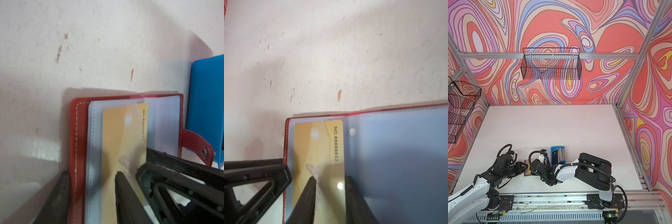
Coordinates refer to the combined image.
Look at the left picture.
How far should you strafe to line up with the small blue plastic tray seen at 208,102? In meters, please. It's 0.144m right.
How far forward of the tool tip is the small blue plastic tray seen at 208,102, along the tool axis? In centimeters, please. The small blue plastic tray seen at 208,102 is 9.9cm ahead.
